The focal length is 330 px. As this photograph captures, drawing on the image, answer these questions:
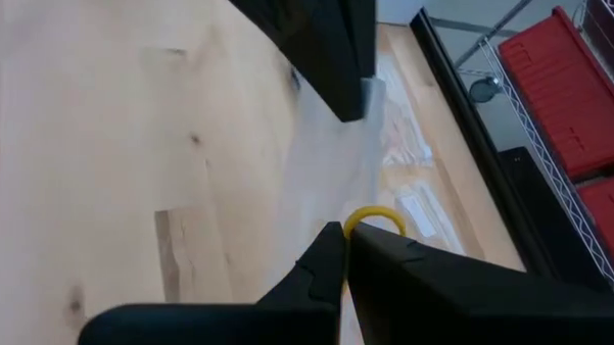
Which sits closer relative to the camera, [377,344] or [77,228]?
[377,344]

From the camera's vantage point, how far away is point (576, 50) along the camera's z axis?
3.524ft

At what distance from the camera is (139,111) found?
27.1 centimetres

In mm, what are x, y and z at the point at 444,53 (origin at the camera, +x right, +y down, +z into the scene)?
(187, -161, 446)

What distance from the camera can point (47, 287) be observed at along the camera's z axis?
0.201 metres

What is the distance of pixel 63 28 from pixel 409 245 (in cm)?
33.6

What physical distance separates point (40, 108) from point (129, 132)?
61mm

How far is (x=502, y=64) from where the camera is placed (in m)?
1.227

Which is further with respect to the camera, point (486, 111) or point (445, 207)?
point (486, 111)

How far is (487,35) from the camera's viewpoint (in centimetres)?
123.4

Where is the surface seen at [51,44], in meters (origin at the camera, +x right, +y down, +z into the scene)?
(-0.207, -0.104, 0.269)

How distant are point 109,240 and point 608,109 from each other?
1346 millimetres

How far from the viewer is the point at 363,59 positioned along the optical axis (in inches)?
4.26

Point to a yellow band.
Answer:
(374, 218)

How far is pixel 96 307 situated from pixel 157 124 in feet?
0.467

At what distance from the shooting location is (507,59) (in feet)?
3.936

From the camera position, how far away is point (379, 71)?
403 millimetres

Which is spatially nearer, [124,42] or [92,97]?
[92,97]
